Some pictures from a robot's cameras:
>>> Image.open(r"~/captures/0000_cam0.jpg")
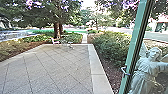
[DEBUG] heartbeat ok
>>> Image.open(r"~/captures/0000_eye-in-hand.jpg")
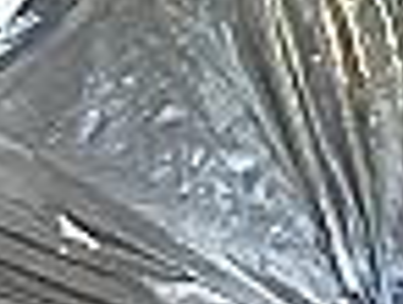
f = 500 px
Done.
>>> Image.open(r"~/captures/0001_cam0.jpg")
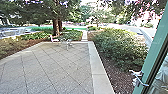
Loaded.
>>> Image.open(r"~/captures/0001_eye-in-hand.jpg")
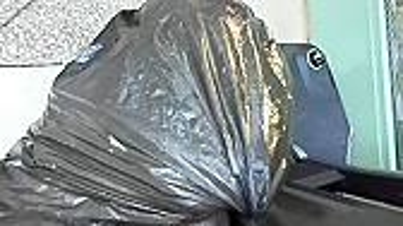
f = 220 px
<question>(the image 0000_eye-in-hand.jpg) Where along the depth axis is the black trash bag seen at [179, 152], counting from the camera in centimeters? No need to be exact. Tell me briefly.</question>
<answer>Maybe 14 cm.</answer>
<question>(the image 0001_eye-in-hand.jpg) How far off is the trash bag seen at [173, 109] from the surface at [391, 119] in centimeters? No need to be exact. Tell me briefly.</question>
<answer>87 cm or so.</answer>
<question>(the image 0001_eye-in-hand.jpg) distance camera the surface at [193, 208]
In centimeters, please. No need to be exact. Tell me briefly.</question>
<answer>Looks like 12 cm.</answer>
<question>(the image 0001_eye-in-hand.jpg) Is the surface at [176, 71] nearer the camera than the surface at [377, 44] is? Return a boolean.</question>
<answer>true</answer>
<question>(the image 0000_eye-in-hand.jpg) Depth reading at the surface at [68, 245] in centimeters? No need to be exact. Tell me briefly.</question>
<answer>It's about 15 cm away.</answer>
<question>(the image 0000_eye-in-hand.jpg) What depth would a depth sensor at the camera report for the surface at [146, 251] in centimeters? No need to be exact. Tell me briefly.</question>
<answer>13 cm or so.</answer>
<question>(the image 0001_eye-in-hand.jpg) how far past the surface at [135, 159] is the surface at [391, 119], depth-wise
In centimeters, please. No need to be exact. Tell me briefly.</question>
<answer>Around 59 cm, I think.</answer>
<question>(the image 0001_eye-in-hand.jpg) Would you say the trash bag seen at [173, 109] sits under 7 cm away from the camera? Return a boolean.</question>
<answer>false</answer>
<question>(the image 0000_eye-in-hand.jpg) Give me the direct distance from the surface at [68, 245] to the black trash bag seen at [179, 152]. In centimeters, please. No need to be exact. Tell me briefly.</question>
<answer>roughly 4 cm</answer>
